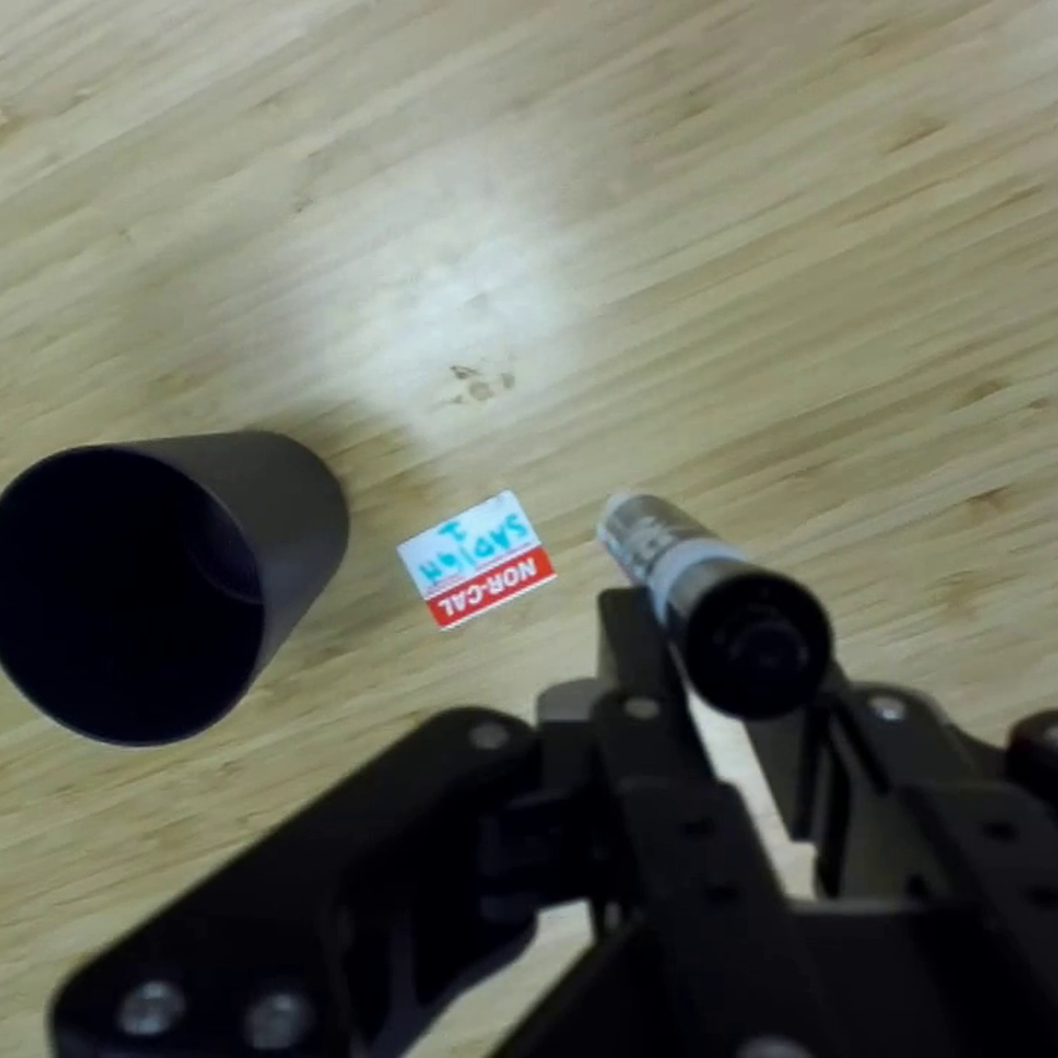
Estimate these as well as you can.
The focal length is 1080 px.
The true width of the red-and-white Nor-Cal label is 2.0 inches.
